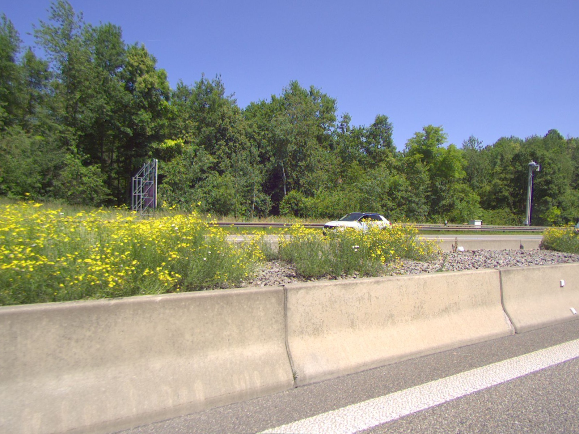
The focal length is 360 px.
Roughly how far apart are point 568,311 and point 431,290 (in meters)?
3.13

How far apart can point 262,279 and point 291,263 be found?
0.48 metres

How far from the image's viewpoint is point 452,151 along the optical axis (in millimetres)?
50777

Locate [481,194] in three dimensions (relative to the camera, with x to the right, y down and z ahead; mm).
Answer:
(31050, -3462, 59134)

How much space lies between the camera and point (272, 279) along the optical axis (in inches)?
167

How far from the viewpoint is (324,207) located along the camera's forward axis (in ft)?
124

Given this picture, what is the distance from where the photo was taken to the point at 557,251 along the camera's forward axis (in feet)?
29.7

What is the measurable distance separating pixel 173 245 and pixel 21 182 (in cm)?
2862

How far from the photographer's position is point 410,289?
165 inches

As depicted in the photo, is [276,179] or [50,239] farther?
[276,179]

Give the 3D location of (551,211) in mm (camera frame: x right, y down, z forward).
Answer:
(37670, -746, 52903)

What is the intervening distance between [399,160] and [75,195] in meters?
39.9

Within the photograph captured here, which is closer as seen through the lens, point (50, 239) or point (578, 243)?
point (50, 239)

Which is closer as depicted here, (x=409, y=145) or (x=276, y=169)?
(x=276, y=169)

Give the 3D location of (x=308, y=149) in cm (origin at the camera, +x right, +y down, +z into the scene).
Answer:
(211, -741, 4085)

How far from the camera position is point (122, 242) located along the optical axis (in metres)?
3.11

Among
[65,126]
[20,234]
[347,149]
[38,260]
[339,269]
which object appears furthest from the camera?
[347,149]

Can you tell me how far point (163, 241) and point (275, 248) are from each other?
2.01 metres

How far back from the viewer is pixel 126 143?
35.2 meters

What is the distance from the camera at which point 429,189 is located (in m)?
52.5

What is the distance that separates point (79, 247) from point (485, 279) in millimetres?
4961

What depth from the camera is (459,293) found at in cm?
462

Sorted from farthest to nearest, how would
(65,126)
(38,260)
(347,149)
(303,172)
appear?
(347,149) > (303,172) > (65,126) > (38,260)
